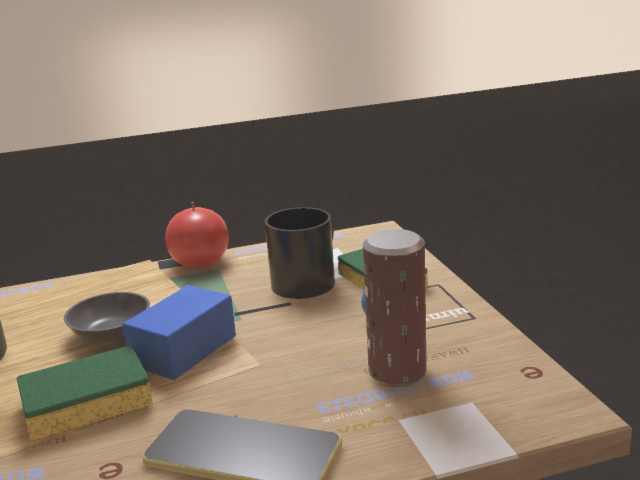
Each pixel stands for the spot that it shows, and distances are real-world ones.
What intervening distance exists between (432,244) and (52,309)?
2374mm

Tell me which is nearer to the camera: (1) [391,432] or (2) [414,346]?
(1) [391,432]

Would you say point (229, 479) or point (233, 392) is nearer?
point (229, 479)

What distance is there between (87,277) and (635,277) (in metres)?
2.268

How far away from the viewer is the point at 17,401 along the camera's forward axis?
710 millimetres

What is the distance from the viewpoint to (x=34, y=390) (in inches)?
26.40

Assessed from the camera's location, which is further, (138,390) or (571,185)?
(571,185)

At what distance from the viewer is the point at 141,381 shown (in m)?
0.675

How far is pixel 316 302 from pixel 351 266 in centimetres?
6.3

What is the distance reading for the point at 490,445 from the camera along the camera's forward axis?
23.96 inches

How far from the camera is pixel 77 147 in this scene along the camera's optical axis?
496.8cm

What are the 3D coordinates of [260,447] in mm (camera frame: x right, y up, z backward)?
(-47, -164, -611)

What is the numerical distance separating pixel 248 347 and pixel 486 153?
3673mm

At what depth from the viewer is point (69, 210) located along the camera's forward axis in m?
3.817

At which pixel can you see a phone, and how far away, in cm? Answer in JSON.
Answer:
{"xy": [241, 448], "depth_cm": 61.2}

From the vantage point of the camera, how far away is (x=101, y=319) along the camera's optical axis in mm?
840

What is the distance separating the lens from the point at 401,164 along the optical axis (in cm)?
417.5

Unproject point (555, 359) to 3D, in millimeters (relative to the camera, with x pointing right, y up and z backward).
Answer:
(692, -351, -2276)

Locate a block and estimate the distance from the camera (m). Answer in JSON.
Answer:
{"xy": [181, 330], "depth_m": 0.722}
